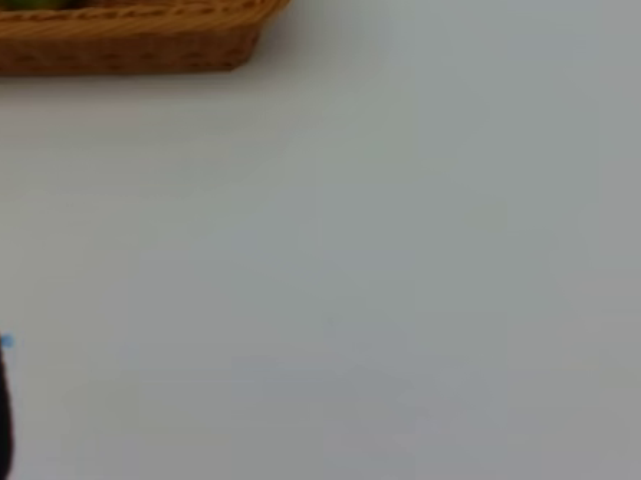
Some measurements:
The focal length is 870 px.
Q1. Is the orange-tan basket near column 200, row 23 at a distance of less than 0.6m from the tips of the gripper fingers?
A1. Yes.

